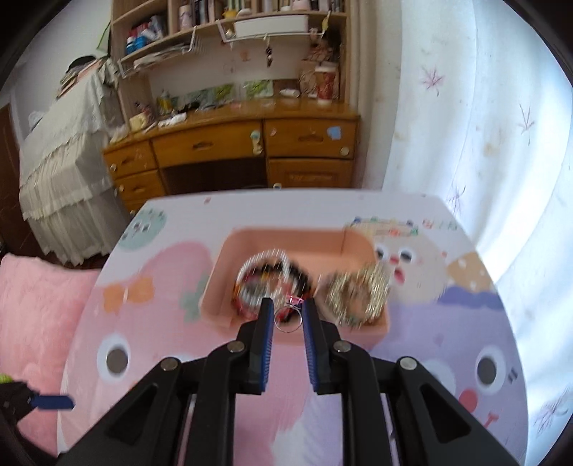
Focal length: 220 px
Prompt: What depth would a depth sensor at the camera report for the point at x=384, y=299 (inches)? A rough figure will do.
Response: around 7 in

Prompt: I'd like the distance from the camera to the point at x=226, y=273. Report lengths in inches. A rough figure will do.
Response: around 10 in

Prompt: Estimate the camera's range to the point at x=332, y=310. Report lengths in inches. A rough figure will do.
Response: around 9 in

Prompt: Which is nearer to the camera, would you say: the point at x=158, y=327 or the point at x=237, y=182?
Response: the point at x=158, y=327

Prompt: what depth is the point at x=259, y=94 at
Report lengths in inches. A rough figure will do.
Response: around 41 in

